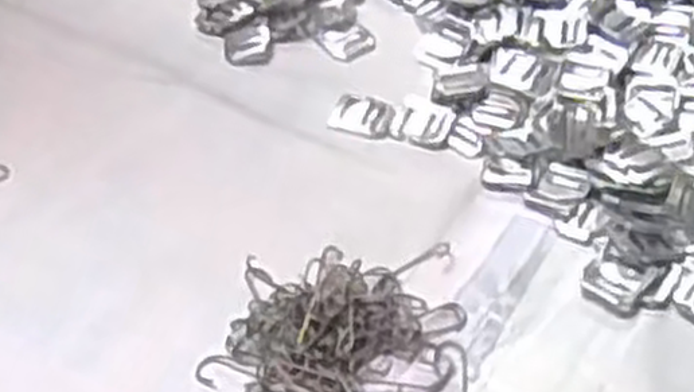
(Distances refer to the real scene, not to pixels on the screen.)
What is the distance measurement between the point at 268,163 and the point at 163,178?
0.198 feet

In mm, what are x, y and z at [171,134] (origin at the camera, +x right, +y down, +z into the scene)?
(-105, -38, 629)

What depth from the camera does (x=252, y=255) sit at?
55.4 centimetres

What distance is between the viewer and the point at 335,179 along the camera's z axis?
59.2 cm

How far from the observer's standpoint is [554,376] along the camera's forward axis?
0.499 meters

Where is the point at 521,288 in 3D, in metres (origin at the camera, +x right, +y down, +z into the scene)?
(0.088, 0.046, 0.532)

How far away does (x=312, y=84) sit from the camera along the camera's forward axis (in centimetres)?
65.6

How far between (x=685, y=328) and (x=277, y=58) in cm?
30.4

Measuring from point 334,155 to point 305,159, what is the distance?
1.7cm

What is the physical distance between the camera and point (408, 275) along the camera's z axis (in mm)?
541

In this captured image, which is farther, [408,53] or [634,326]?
[408,53]

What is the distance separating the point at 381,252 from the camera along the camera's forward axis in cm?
55.4

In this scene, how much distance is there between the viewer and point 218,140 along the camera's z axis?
62.0 cm

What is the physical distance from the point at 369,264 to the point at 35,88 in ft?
0.860

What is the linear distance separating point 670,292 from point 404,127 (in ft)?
0.596

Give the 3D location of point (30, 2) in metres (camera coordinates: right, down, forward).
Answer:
(-0.226, -0.139, 0.741)

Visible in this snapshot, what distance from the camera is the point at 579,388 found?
49.4 cm

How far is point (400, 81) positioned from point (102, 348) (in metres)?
0.245

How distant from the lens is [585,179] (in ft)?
1.867
